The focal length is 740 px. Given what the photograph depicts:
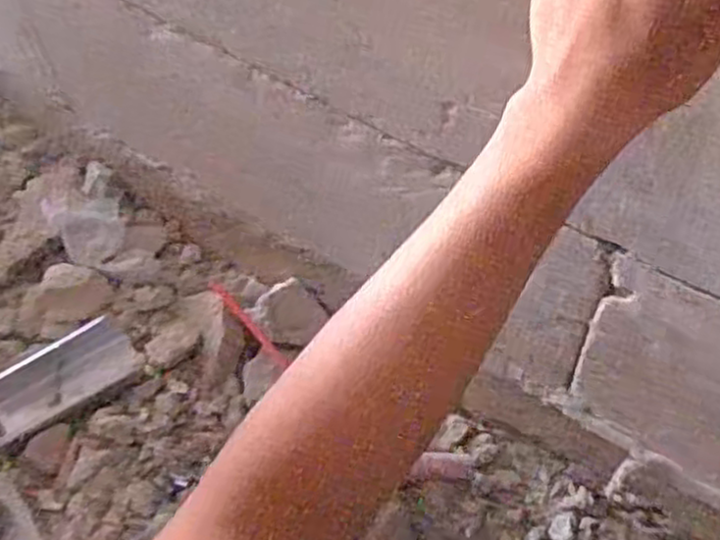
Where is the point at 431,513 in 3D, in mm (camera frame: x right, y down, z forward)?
(71, 222, 678)

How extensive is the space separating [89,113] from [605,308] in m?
0.696

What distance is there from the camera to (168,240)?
2.905 feet

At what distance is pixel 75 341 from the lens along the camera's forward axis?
0.828 metres

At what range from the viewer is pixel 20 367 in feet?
2.667

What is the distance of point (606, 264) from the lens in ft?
1.527

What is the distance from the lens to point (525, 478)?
71.0 cm

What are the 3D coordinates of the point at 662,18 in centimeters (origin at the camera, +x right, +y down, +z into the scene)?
(11.3, -9.3, 25.9)

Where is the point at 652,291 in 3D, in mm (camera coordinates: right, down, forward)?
(189, 13, 450)

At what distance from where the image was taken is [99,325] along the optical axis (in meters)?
0.835

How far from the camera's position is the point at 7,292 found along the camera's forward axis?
86.6 centimetres

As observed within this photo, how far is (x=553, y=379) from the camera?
0.599 metres

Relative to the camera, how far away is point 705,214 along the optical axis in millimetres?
381
